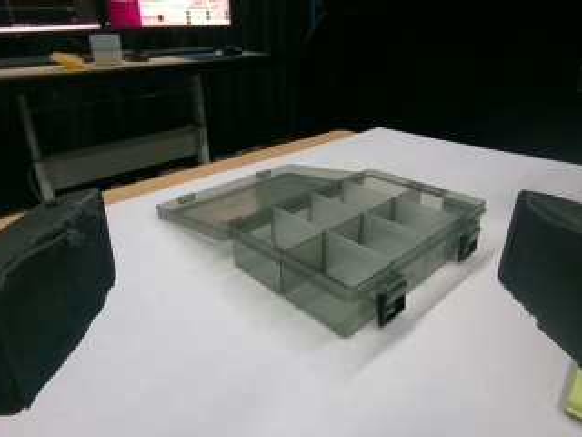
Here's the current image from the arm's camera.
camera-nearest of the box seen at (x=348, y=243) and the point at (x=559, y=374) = the point at (x=559, y=374)
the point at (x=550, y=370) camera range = 24 cm
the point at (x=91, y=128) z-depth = 201 cm
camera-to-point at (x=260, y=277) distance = 32 cm
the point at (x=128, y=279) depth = 32 cm
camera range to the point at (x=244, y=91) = 278 cm
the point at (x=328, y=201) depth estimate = 37 cm
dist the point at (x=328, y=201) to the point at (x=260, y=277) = 10 cm
